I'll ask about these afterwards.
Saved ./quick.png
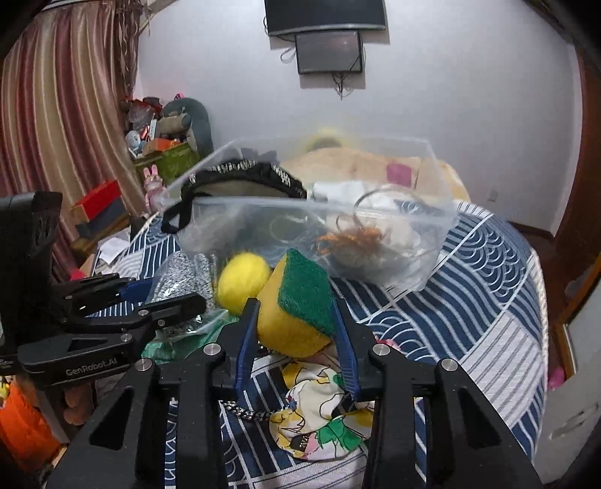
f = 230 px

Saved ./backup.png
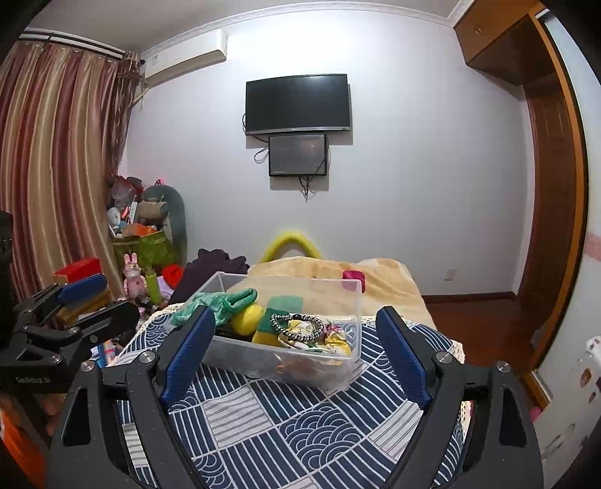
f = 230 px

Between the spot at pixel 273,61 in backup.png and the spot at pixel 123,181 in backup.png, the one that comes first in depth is the spot at pixel 273,61 in backup.png.
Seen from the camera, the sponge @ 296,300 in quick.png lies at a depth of 0.104 m.
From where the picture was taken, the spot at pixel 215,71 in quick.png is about 1.260 m away.
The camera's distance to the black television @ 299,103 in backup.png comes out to 1.347 m.
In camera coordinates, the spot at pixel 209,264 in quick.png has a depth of 0.183 m.
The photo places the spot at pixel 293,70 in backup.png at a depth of 1.326 m.
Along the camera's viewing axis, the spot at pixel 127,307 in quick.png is 0.204 m out.
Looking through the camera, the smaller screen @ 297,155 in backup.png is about 1.450 m away.
